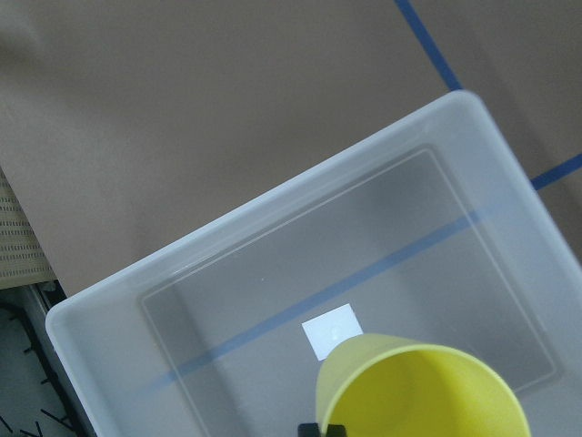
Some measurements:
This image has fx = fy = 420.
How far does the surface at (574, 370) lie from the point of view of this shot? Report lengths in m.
Around 0.311 m.

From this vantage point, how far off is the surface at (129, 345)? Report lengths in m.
Around 0.360 m.

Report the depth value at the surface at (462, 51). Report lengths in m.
Around 0.329 m.

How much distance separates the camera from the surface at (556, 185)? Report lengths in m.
Around 0.318 m.

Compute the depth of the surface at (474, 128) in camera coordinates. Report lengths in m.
Around 0.326 m.

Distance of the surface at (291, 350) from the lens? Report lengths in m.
Around 0.341 m.

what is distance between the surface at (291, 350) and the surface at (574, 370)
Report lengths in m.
Around 0.212 m.

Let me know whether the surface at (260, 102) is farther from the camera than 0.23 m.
Yes.

